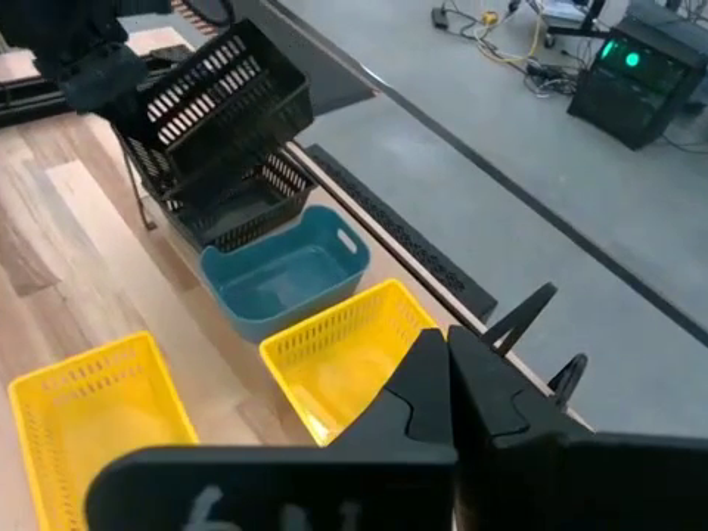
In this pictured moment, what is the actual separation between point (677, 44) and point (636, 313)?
1527 mm

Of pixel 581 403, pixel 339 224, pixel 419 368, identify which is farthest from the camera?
pixel 581 403

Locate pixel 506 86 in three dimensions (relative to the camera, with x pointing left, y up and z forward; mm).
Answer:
(-909, 1063, 2765)

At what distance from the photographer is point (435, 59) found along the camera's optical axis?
9.325ft

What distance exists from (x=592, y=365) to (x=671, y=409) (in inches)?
11.62

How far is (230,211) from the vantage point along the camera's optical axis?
0.599m

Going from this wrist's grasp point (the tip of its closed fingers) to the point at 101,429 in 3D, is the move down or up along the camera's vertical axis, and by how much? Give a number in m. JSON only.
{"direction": "down", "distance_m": 0.133}

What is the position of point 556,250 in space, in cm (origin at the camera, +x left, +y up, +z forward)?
(-85.2, 6.5, 193.7)

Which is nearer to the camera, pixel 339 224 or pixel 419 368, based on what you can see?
pixel 419 368

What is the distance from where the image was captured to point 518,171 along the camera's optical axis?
2.253 metres

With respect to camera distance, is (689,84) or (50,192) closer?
(50,192)

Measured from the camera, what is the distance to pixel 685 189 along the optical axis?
2367mm

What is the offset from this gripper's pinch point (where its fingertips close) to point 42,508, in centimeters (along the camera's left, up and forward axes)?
(24.2, -15.5, 24.8)

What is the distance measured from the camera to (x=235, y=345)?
52.8 cm

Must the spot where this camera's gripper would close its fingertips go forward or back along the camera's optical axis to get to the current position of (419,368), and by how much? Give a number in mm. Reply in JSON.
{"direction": "back", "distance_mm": 27}

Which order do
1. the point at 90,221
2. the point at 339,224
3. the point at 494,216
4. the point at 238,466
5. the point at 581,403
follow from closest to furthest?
the point at 238,466 → the point at 339,224 → the point at 90,221 → the point at 581,403 → the point at 494,216

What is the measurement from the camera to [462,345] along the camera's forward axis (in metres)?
0.091

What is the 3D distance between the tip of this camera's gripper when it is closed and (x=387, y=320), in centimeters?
39.3

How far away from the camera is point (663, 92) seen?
92.27 inches

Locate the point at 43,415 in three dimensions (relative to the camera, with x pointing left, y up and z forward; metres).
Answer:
(0.280, -0.136, 0.449)

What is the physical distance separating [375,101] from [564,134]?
105.2cm

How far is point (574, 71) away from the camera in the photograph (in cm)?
294.4

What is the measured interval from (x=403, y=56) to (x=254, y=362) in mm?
2676

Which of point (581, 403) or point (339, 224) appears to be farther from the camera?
point (581, 403)

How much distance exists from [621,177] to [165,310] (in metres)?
2.457

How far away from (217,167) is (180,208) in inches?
2.23

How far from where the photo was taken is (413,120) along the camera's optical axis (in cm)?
239.2
